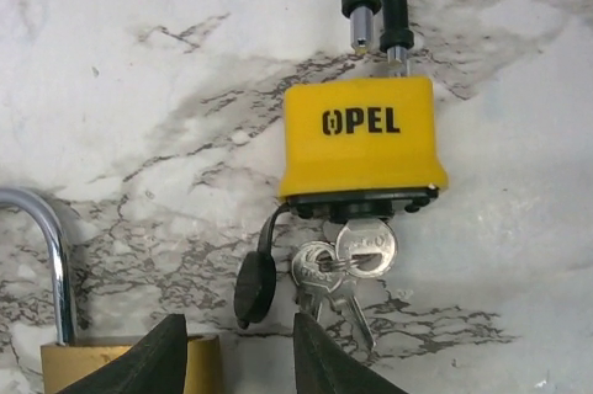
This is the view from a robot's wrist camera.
> Determine the physical width of the silver key at (364, 237).
0.8 inches
> Depth estimate for the silver key at (364, 237), please.
6.1 inches
> Given the yellow-cased lock at (361, 132) and the brass padlock at (72, 358), return the one closer to the camera.
the yellow-cased lock
> How wide does the yellow-cased lock at (361, 132) measure?
1.7 inches
